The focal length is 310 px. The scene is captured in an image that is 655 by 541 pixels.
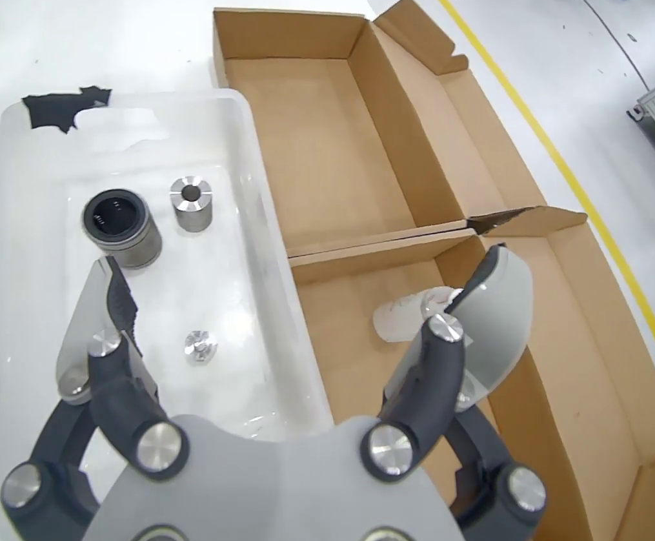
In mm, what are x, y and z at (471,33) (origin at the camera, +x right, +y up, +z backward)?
(875, 1417, -1748)

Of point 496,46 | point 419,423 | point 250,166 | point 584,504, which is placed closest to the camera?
point 419,423

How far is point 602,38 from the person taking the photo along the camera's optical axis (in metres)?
2.363

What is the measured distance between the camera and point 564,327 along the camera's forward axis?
1.234 ft

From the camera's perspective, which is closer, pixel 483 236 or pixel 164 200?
pixel 164 200

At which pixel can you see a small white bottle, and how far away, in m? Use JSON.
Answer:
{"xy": [401, 314], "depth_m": 0.286}

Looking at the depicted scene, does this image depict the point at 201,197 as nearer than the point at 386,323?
Yes

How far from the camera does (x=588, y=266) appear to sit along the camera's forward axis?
44.1cm

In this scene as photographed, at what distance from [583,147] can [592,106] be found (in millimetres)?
465

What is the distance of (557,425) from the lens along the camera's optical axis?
0.296 m

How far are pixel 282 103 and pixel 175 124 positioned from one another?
169 mm

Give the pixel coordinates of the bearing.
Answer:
(122, 226)

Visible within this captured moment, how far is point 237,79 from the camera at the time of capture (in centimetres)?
37.4

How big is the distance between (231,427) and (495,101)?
191.3 cm

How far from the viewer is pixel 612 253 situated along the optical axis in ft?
4.881

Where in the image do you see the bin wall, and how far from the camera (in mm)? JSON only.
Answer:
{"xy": [267, 210], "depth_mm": 235}

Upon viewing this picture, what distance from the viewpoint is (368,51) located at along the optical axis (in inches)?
15.77

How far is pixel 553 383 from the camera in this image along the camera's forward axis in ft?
1.031

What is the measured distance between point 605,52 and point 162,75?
3.401m

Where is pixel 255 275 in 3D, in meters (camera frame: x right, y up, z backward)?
(-0.075, -0.005, -0.310)
